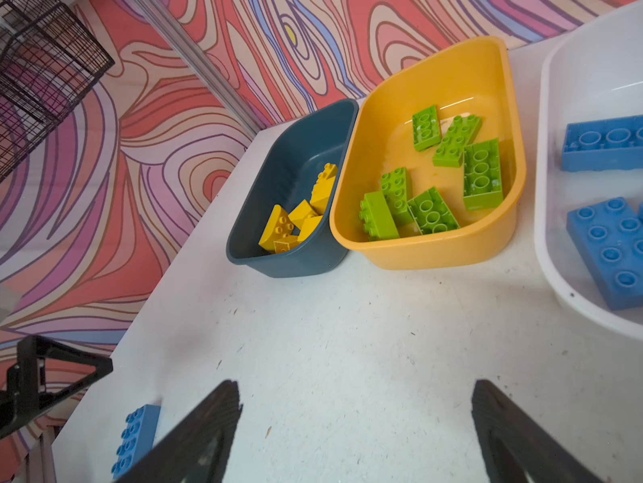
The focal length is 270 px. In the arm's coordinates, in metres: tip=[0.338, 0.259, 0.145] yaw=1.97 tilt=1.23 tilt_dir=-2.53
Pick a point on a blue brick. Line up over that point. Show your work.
Blue brick: pixel (636, 277)
Going straight down, the gripper lands at: (449, 438)
Error right in the picture ~ 0.130 m
Error up in the picture ~ 0.064 m
Picture right, in the arm's axes = (cos(yaw), sin(yaw)) = (cos(1.97), sin(1.97)) = (-0.389, 0.921)
Picture up, in the arm's axes = (-sin(yaw), cos(yaw)) = (-0.921, -0.389)
Move = error right * picture right + error up * picture up = 0.130 * (-0.389, 0.921) + 0.064 * (-0.921, -0.389) = (-0.110, 0.095) m
New position = tip + move = (0.338, 0.259) + (-0.110, 0.095) = (0.228, 0.354) m
Length of the move = sqrt((-0.110)**2 + 0.095**2) = 0.145 m
Already lined up (within 0.02 m)? 0.145 >= 0.02, so no
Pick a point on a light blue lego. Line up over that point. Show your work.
Light blue lego: pixel (138, 435)
Going straight down, the gripper lands at: (449, 438)
Error right in the picture ~ -0.357 m
Error up in the picture ~ 0.023 m
Picture right, in the arm's axes = (cos(yaw), sin(yaw)) = (cos(1.97), sin(1.97)) = (-0.389, 0.921)
Picture up, in the arm's axes = (-sin(yaw), cos(yaw)) = (-0.921, -0.389)
Move = error right * picture right + error up * picture up = -0.357 * (-0.389, 0.921) + 0.023 * (-0.921, -0.389) = (0.118, -0.338) m
New position = tip + move = (0.338, 0.259) + (0.118, -0.338) = (0.456, -0.079) m
Length of the move = sqrt(0.118**2 + (-0.338)**2) = 0.358 m
Already lined up (within 0.02 m)? 0.358 >= 0.02, so no
